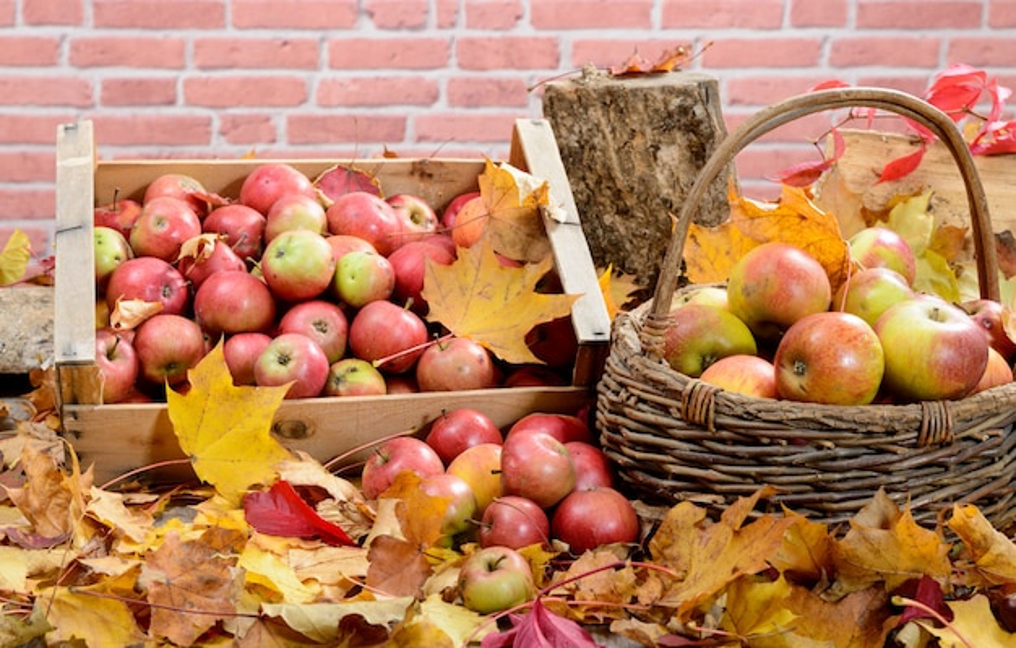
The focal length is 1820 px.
[request] Any idea how wide the green apple at (703, 338) is? Answer in feet.
[reply] The green apple at (703, 338): about 0.2 feet.
[request] What's the distance from my viewpoint to the green apple at (703, 338)? Answer in feet.
[reply] That's 4.7 feet.
[request] i need the depth for the wooden crate
Answer in feet.
[reply] The camera is 4.9 feet from the wooden crate.
[request] Now find how far the basket handle at (812, 108) is from the red apple at (930, 349). Answer in feet.
[reply] approx 0.7 feet
